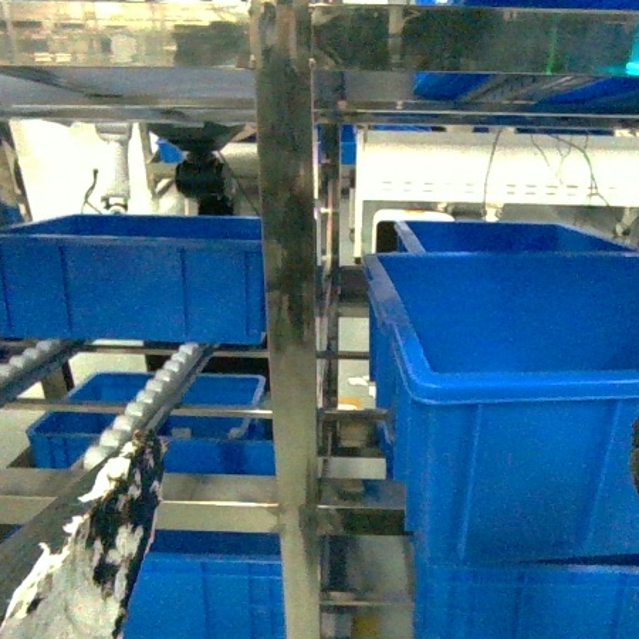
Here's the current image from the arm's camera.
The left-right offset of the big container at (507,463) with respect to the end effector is 104 mm to the right.
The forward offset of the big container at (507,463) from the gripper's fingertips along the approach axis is 224 mm.
